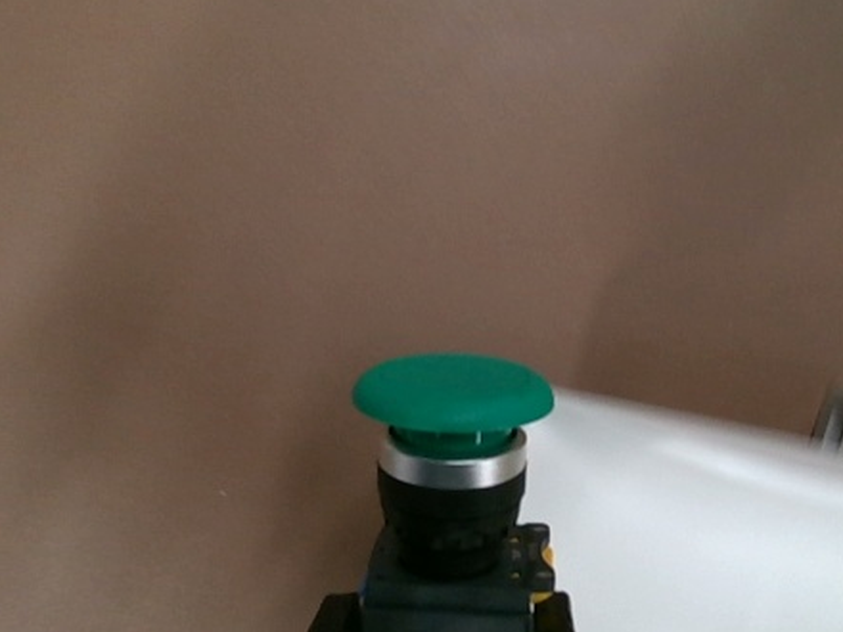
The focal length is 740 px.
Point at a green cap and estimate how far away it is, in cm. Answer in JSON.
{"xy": [453, 405], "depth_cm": 13.5}
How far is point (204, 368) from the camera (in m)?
0.348
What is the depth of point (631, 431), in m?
0.296
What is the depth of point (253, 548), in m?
0.369
